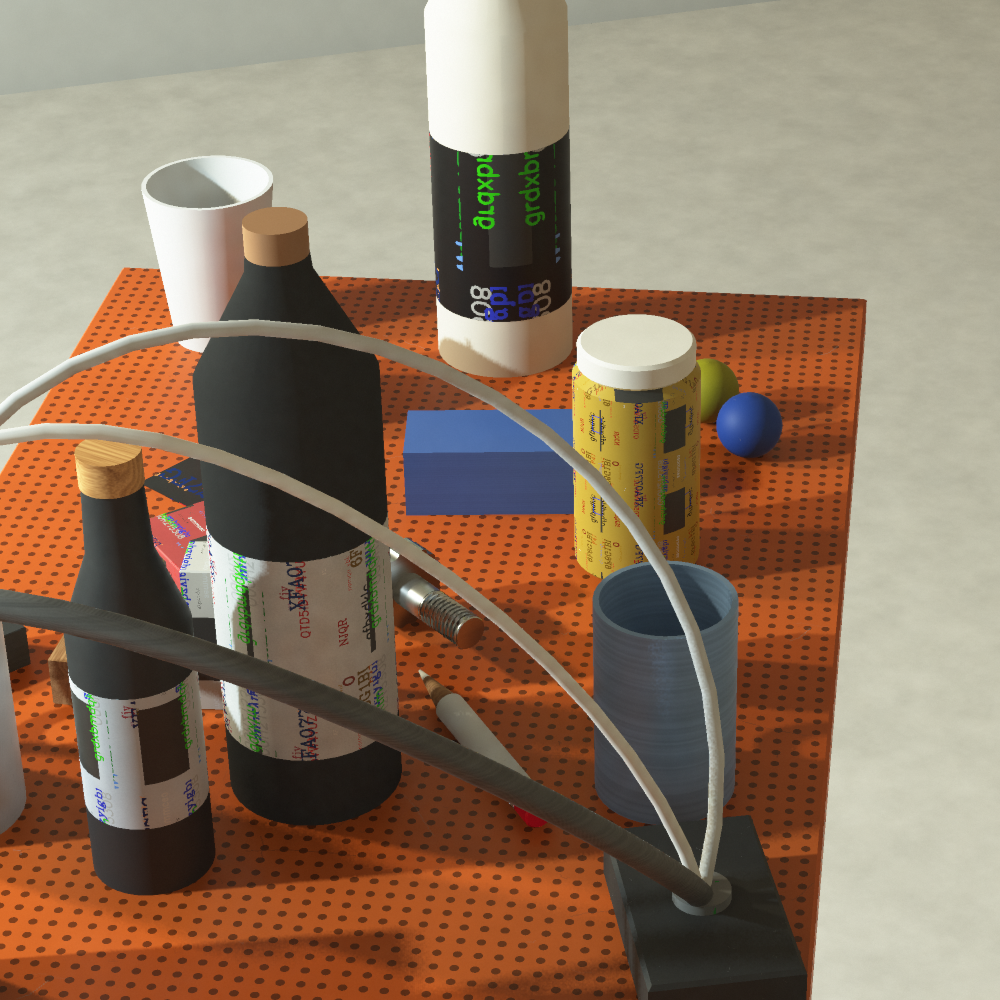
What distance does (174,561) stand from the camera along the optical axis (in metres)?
1.556

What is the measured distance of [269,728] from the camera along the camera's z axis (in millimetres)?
1365

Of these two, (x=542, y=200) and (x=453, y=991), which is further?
(x=542, y=200)

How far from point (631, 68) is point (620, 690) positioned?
2848 mm

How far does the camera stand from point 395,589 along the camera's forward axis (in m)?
1.525

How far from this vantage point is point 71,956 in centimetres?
131.0

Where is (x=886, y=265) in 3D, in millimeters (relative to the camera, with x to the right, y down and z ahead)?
(488, -296, 3519)

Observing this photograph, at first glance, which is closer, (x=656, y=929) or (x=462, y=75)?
(x=656, y=929)

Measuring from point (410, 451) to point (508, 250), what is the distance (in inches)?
7.22

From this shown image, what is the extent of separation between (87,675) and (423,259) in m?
2.317

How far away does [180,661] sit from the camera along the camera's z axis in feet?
3.615

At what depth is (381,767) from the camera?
1.395 metres

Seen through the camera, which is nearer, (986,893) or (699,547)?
(699,547)

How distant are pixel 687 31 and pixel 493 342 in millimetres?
2536

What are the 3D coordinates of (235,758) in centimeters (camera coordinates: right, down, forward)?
(-13.2, 12.9, 139.6)

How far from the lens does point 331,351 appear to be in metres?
1.280

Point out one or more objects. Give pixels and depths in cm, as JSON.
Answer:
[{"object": "mug", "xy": [662, 687], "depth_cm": 134.1}, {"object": "ball", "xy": [749, 425], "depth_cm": 166.8}]

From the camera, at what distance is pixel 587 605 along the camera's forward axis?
5.109 ft
